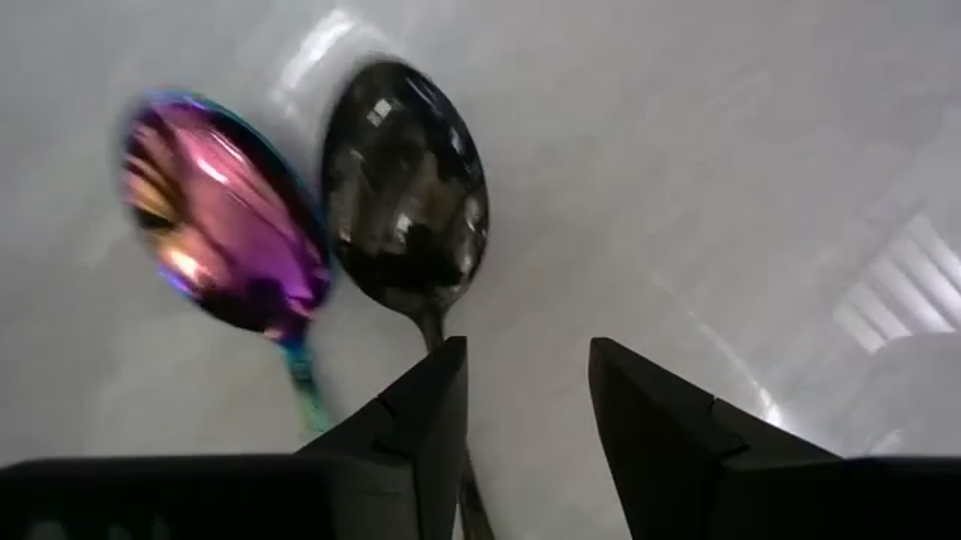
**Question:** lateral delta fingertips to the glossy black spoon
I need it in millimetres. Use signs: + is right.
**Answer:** -34

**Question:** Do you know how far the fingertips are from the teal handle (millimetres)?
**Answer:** 95

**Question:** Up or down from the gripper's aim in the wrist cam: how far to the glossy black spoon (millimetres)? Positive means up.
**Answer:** +29

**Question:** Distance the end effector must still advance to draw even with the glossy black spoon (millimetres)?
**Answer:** 50

